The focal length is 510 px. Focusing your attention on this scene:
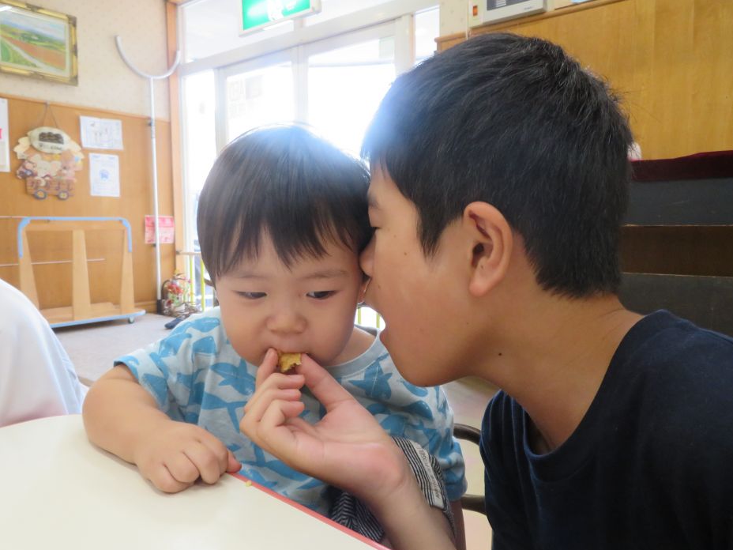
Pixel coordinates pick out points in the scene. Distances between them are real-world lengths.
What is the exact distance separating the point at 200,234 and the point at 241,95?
15.8ft

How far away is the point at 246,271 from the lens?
0.76 meters

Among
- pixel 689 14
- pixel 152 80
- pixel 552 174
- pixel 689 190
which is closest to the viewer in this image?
pixel 552 174

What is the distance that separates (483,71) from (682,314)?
125 centimetres

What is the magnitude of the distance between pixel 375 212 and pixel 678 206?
59.3 inches

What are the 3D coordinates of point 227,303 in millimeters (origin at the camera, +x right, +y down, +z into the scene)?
(-218, 44, 790)

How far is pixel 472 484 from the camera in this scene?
1206 mm

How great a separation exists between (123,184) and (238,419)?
5.02m

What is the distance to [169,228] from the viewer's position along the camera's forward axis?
563 centimetres

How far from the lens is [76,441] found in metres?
0.66

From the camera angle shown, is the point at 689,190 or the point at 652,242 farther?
the point at 652,242

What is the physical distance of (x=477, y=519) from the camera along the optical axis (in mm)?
1768

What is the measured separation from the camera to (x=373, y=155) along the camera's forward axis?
0.73m

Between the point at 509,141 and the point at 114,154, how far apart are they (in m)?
5.38

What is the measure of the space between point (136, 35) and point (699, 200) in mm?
5406

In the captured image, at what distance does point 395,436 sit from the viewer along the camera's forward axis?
0.85 m

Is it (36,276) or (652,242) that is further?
(36,276)

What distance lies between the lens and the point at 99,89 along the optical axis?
496 cm

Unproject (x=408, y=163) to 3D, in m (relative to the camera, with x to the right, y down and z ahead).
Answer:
(0.05, -0.15, 0.66)

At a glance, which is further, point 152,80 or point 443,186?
point 152,80

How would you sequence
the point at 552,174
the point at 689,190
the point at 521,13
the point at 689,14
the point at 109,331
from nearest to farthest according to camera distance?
the point at 552,174 → the point at 689,190 → the point at 689,14 → the point at 521,13 → the point at 109,331

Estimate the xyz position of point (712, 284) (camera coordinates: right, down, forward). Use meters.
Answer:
(0.97, 0.03, 1.45)

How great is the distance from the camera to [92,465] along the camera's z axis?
592 millimetres
